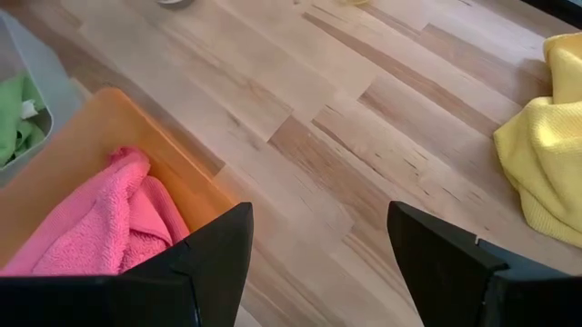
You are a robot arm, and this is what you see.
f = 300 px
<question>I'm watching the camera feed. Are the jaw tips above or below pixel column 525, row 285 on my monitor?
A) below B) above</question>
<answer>B</answer>
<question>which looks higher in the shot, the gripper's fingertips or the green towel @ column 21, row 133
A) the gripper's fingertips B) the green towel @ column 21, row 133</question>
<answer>B</answer>
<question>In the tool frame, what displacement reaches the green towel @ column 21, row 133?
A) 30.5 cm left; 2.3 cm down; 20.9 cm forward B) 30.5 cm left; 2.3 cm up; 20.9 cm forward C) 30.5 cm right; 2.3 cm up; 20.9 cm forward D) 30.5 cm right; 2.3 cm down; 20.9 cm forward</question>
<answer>A</answer>
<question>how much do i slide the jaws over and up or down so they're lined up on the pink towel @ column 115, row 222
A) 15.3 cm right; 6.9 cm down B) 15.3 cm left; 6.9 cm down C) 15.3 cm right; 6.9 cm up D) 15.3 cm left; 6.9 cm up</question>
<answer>B</answer>
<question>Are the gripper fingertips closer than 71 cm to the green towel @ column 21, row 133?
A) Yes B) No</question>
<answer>A</answer>
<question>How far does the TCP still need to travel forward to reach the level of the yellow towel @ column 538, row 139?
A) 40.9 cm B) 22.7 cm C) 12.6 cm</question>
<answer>C</answer>
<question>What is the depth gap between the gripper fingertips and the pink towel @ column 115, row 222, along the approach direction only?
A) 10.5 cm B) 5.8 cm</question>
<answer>A</answer>
